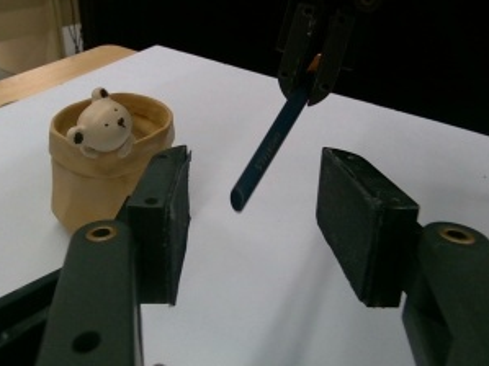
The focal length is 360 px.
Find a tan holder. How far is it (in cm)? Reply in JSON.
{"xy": [110, 165], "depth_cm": 19.7}
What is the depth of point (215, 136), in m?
0.364
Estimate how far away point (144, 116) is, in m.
0.255
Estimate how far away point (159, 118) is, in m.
0.247
